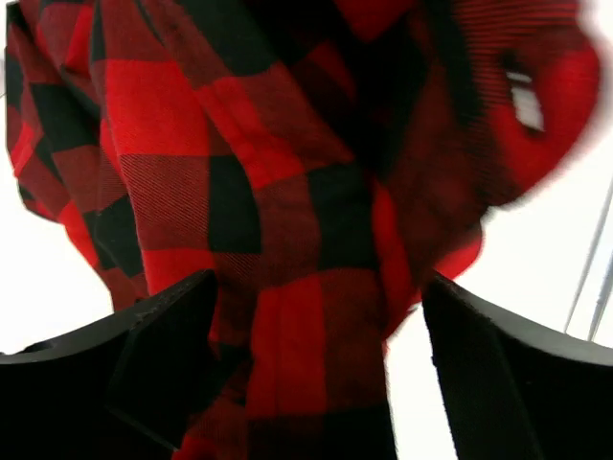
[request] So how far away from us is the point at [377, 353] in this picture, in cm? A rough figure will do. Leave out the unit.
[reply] 11
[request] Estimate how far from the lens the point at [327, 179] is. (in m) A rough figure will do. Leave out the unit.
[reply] 0.12
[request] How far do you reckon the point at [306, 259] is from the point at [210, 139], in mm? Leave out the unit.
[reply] 66
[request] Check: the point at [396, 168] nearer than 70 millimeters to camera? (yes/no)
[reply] No
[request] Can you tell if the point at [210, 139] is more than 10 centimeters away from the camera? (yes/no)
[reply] Yes
